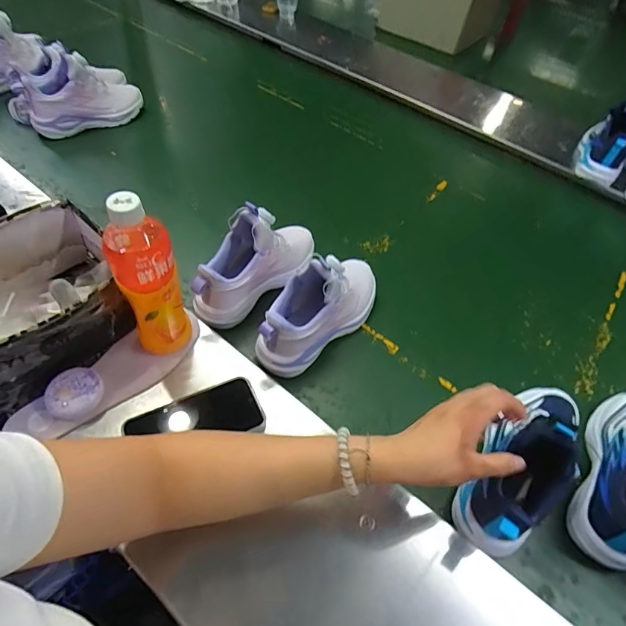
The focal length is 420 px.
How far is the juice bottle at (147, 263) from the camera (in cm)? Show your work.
Opposite edges: (115, 192), (176, 352)
Actual span across the view ≈ 19.4 cm
Apparent span = √((176 - 115)² + (352 - 192)²) = 171 px
Depth = focal length × actual span / apparent span = 420 × 19.4 / 171 = 47.6 cm
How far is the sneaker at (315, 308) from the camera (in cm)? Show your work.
Opposite edges: (364, 261), (264, 367)
Actual span across the view ≈ 20.0 cm
Apparent span = √((364 - 264)² + (367 - 261)²) = 146 px
Depth = focal length × actual span / apparent span = 420 × 20.0 / 146 = 57.5 cm
